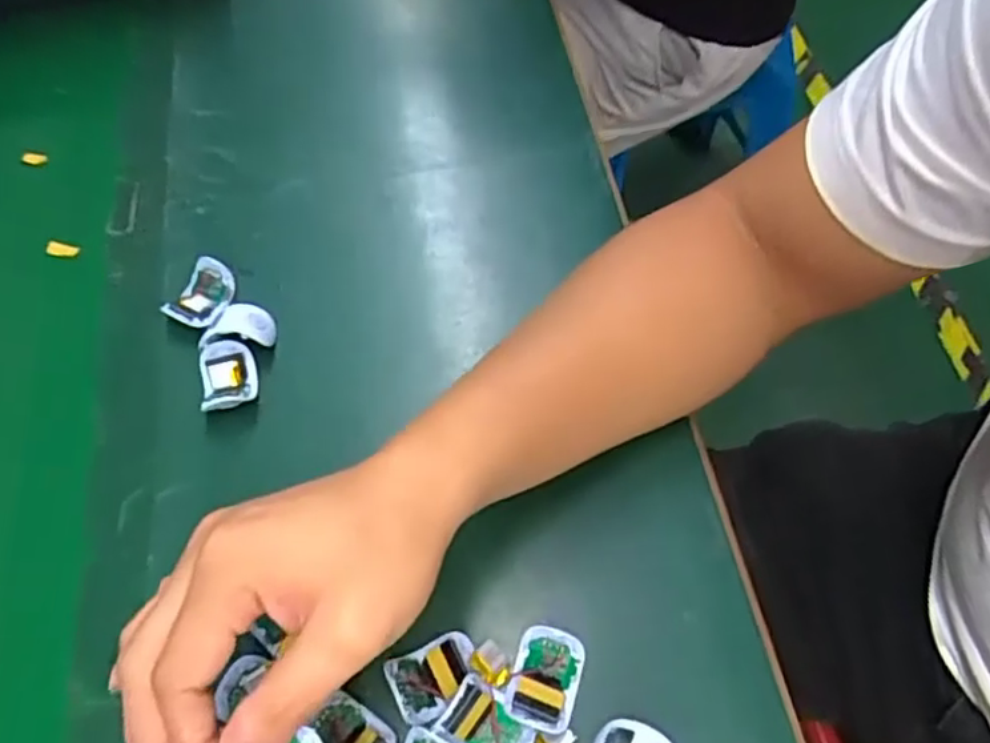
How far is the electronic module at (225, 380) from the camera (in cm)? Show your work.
Endpoints: (230, 338), (229, 409)
Real size ≈ 4.1 cm
Apparent size = √((230 − 229)² + (409 − 338)²) = 71 px
Focal length ≈ 780 px
Depth = focal length × real size ÷ apparent size = 780 × 4.1 ÷ 71 = 45.0 cm
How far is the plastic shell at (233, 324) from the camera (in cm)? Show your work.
Endpoints: (200, 337), (277, 338)
Real size ≈ 4.6 cm
Apparent size = √((277 − 200)² + (338 − 337)²) = 77 px
Depth = focal length × real size ÷ apparent size = 780 × 4.6 ÷ 77 = 46.6 cm
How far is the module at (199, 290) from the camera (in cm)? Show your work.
Endpoints: (225, 264), (180, 323)
Real size ≈ 4.6 cm
Apparent size = √((225 − 180)² + (323 − 264)²) = 74 px
Depth = focal length × real size ÷ apparent size = 780 × 4.6 ÷ 74 = 48.5 cm
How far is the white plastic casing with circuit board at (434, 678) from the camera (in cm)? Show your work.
Endpoints: (390, 688), (475, 648)
Real size ≈ 4.3 cm
Apparent size = √((475 − 390)² + (688 − 648)²) = 94 px
Depth = focal length × real size ÷ apparent size = 780 × 4.3 ÷ 94 = 35.7 cm
